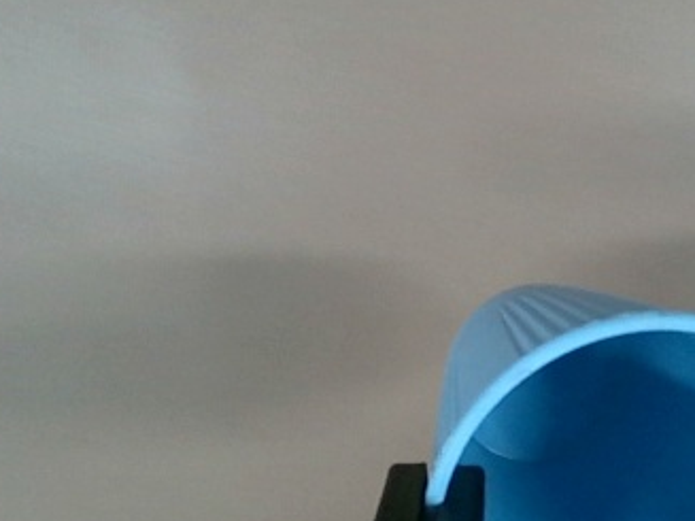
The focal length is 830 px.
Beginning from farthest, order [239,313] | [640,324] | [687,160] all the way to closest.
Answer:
[239,313] > [687,160] > [640,324]

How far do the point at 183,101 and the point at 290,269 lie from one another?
0.267ft

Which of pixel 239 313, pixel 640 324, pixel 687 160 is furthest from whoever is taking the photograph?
pixel 239 313

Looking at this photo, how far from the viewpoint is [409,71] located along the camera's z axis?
0.339 m

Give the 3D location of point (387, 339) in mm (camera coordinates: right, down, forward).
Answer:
(18, 34, 359)

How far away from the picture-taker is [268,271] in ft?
1.177

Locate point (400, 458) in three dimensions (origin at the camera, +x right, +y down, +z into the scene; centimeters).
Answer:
(2.4, 8.7, 36.7)

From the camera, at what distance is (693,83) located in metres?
0.328

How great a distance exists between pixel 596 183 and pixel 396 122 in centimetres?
8.8

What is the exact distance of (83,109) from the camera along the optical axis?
1.167 ft

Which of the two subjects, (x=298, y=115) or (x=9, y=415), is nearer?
(x=298, y=115)

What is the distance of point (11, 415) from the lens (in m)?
0.380

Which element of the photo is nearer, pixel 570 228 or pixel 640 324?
pixel 640 324

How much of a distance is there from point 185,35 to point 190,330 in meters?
0.123

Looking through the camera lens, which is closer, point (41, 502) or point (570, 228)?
point (570, 228)

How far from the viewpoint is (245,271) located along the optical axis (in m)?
0.360

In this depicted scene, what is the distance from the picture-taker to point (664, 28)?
1.068 ft

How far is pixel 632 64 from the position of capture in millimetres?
329

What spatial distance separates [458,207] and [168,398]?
149mm

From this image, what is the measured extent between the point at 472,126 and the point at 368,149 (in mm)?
45

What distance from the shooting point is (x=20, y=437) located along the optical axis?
38.1 centimetres

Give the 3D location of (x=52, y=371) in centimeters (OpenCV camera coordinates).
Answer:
(-12.3, 4.6, 37.5)

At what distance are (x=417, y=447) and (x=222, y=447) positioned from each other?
0.085 meters
